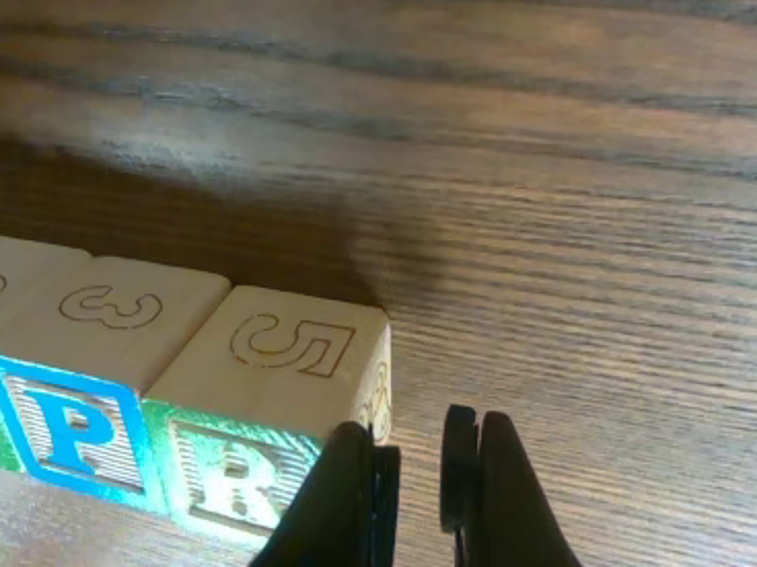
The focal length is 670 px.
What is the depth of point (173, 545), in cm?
17.5
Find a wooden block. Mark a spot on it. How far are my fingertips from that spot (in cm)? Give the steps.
Where the fingertips would meet: at (375, 458), depth ≈ 9.5 cm
Wooden block: at (280, 372), depth ≈ 10.1 cm
Forward = object depth - fingertip depth = 10.1 - 9.5 = 0.6 cm
Right of the fingertips ≈ -1.4 cm
Down from the fingertips ≈ -1.1 cm
Distance = √(forward² + right² + down²) = √(0.6² + (-1.4)² + (-1.1)²) = 1.9 cm
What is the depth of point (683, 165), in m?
0.090
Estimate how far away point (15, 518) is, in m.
0.195
